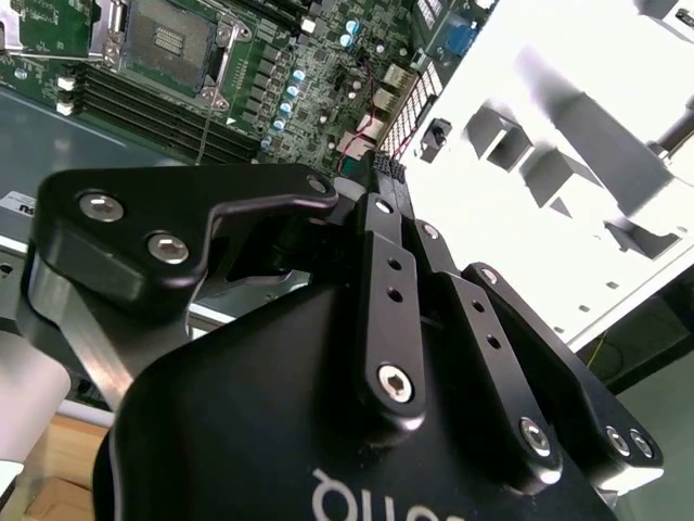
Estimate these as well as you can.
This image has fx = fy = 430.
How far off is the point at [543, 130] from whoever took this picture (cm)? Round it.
I'd say 34 cm.

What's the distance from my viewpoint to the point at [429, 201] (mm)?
Estimated at 395 mm.

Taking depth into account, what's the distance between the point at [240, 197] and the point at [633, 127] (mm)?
approx 359 mm

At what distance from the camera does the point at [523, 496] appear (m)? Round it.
Approximately 0.07 m.

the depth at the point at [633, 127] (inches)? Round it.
Roughly 13 in from the viewpoint.

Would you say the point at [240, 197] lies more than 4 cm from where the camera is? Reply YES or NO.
YES.

